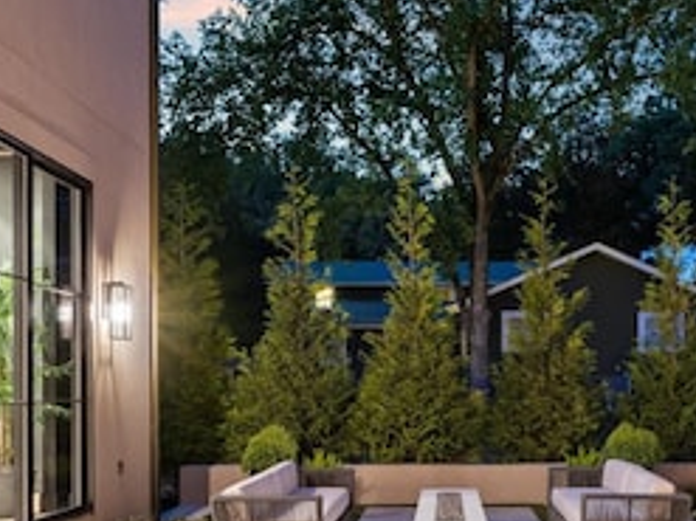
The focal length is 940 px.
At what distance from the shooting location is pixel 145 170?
1037cm

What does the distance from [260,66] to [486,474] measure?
11.5m

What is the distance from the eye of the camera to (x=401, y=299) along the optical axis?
40.7ft

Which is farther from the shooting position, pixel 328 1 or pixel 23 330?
pixel 328 1

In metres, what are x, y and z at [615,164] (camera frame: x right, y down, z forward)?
(8.44, -2.96, 29.27)

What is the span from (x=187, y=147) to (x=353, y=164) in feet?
11.3

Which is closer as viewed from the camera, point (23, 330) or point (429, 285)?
point (23, 330)

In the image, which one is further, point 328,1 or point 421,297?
point 328,1

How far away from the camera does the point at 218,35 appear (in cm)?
2055

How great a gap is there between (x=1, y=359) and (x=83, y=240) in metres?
1.38

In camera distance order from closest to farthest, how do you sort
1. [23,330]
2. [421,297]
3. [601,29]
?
[23,330] → [421,297] → [601,29]

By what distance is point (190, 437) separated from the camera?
500 inches

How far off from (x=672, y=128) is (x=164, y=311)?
19.6 metres

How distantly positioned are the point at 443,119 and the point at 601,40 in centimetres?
346

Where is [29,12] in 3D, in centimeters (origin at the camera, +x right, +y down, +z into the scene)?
(-233, -181, 760)

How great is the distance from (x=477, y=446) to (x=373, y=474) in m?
1.54

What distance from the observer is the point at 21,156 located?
7535mm

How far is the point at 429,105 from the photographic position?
1940 centimetres

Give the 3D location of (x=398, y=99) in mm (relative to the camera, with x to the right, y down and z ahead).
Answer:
(1108, -3219, 19769)

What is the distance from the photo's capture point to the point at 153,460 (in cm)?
987

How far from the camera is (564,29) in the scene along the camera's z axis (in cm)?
1928

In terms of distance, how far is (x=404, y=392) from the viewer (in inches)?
476

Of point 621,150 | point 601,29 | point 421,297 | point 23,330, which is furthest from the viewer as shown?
point 621,150
